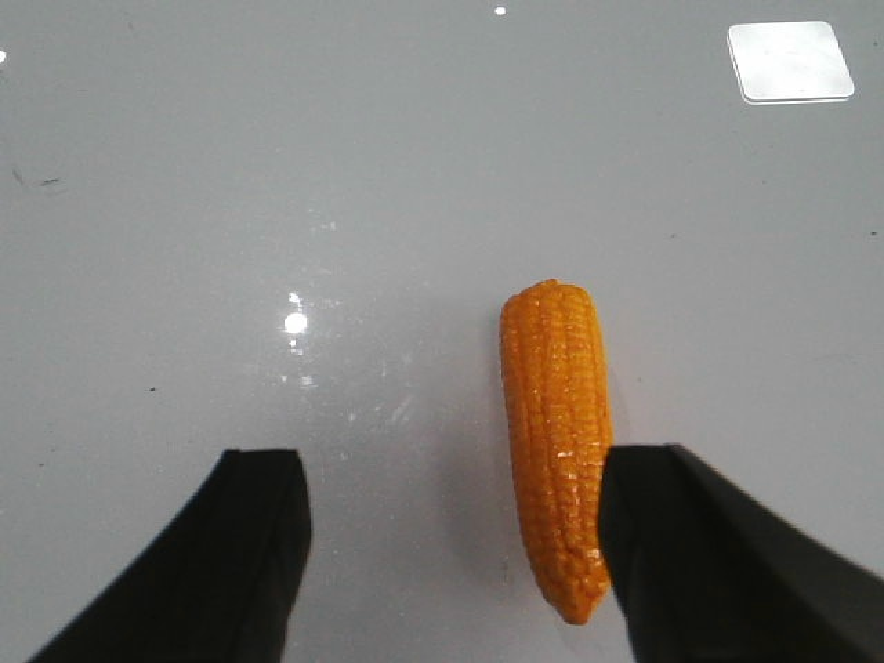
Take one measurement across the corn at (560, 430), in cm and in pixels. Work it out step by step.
Physical span ≈ 13.4 cm
Edge pixels: (544, 282), (581, 623)
Span in pixels = √((581 − 544)² + (623 − 282)²) = 343 px
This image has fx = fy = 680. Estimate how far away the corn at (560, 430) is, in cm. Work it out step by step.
Depth = focal length × physical span / span in pixels = 680 × 13.4 / 343 = 26.6 cm
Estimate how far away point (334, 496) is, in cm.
29.7
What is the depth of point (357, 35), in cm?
44.4
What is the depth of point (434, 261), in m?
0.355
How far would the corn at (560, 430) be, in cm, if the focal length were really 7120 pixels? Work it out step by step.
Depth = focal length × physical span / span in pixels = 7120 × 13.4 / 343 = 278.2 cm
